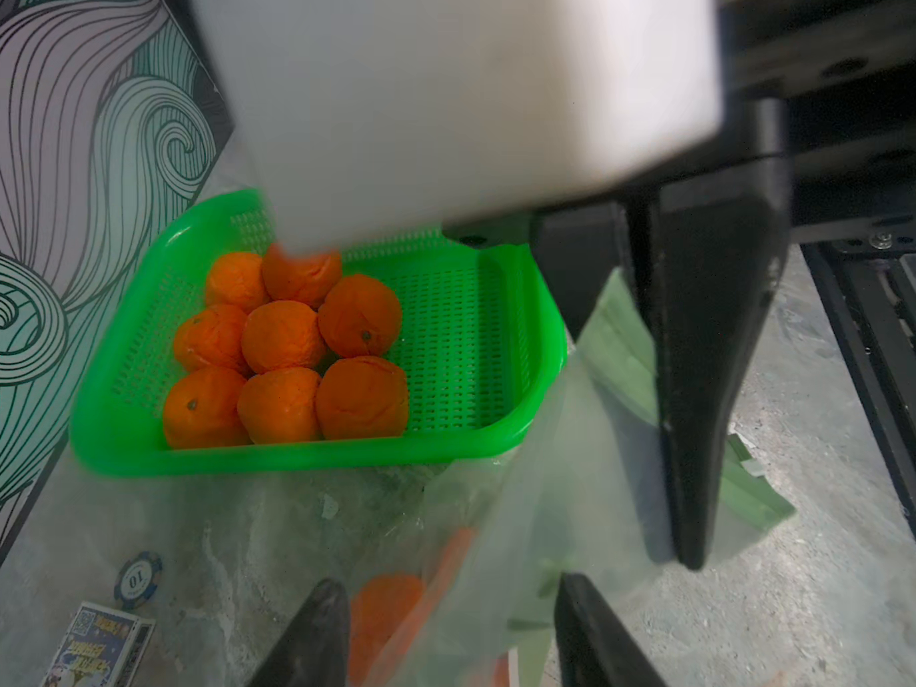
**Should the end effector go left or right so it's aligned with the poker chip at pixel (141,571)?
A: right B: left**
B: left

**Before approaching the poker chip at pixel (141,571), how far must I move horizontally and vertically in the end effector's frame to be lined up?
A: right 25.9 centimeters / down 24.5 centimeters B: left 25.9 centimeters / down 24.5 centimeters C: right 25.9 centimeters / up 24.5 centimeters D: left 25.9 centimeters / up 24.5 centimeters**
B: left 25.9 centimeters / down 24.5 centimeters

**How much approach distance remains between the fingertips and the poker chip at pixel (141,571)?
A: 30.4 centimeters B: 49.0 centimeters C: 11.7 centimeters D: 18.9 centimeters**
D: 18.9 centimeters

